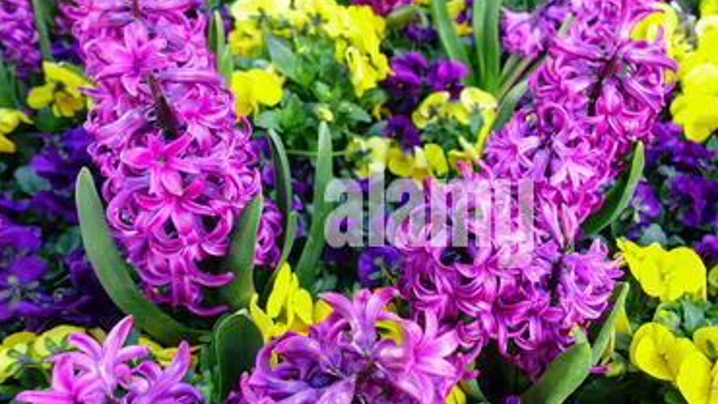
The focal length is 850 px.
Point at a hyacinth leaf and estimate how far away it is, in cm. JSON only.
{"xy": [119, 270], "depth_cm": 34.2}
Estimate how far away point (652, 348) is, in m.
0.34
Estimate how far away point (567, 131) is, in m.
0.31
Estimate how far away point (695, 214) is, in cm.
42.9
